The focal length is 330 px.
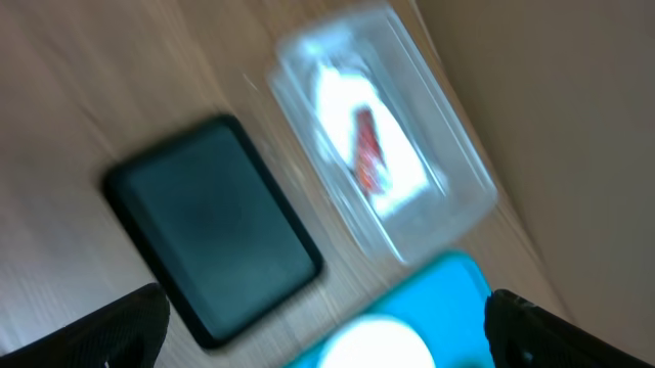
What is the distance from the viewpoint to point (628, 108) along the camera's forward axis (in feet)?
1.263

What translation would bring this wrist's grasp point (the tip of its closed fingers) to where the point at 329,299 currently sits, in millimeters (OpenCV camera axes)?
(2, 133, 392)

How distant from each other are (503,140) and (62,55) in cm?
66.4

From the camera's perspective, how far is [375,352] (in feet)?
1.602

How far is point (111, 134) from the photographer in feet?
1.409

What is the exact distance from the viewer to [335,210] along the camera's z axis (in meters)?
0.507

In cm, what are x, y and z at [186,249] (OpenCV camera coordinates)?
(-18.7, 8.5, 43.6)

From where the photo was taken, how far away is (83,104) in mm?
424

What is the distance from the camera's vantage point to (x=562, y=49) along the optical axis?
0.417 m

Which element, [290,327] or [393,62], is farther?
[393,62]

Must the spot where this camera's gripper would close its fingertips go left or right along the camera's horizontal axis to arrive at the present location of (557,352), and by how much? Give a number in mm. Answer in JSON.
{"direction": "right", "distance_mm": 48}

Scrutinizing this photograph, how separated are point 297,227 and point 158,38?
13.03 inches

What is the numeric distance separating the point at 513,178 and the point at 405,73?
27.6cm

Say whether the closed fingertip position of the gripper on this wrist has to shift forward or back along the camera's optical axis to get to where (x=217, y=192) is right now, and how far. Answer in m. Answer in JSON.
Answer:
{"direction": "forward", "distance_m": 0.361}

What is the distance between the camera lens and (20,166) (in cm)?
39.7

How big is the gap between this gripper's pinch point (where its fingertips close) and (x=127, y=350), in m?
0.050

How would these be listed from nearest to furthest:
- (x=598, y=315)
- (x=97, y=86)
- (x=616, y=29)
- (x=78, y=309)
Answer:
(x=616, y=29)
(x=78, y=309)
(x=97, y=86)
(x=598, y=315)

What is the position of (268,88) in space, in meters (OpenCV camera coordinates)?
(-0.090, -0.146, 0.500)

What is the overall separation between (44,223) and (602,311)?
0.827 metres

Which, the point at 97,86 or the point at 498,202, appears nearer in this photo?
the point at 97,86

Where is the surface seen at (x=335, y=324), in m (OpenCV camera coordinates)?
(0.010, 0.204, 0.485)

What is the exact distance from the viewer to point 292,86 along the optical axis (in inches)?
20.00

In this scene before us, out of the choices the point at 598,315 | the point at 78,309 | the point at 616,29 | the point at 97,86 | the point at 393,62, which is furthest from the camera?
the point at 598,315

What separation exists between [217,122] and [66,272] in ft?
0.858

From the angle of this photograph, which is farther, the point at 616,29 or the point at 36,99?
the point at 36,99

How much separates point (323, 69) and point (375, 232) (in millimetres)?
264

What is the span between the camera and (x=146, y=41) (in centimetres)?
45.7
